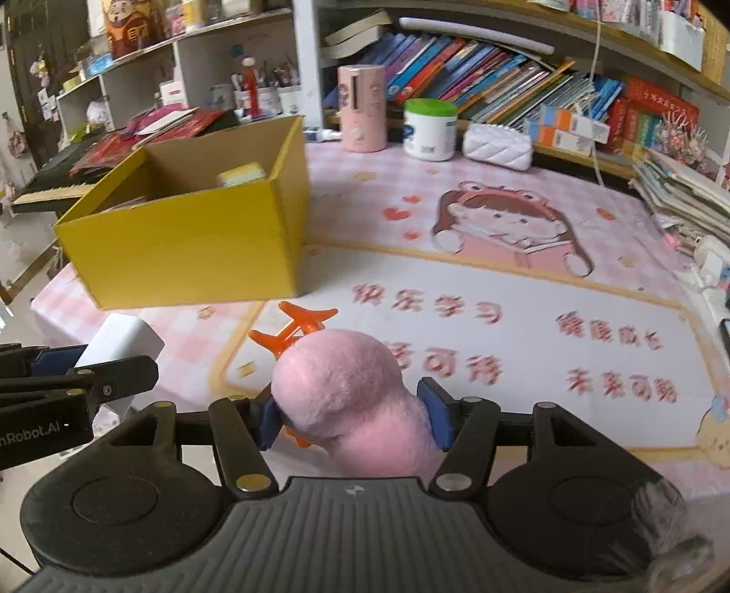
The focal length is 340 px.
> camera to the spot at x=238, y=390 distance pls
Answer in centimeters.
24.4 centimeters.
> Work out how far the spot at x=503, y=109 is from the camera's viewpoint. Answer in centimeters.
56.6 centimeters.
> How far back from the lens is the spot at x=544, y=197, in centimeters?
45.8 centimeters.
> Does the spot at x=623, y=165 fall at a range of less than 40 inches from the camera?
Yep.
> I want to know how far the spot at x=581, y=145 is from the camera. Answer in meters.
0.512 meters.
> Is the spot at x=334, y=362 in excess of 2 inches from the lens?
Yep.
